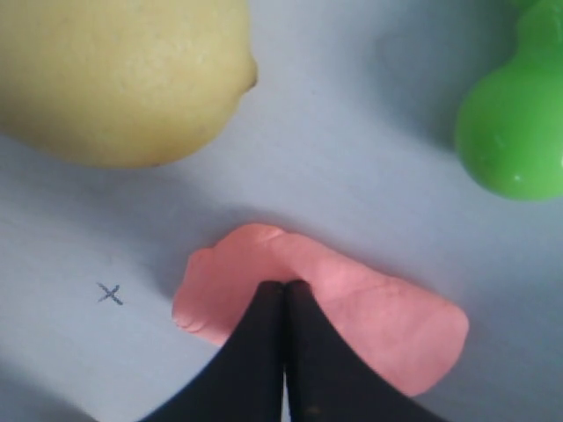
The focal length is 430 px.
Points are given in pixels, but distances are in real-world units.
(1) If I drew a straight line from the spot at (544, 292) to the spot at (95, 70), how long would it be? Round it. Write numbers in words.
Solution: twelve centimetres
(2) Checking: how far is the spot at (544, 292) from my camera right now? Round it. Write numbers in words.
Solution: twelve centimetres
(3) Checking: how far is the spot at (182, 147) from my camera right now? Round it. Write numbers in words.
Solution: nine centimetres
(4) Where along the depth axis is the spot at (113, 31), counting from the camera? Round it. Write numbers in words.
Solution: seven centimetres
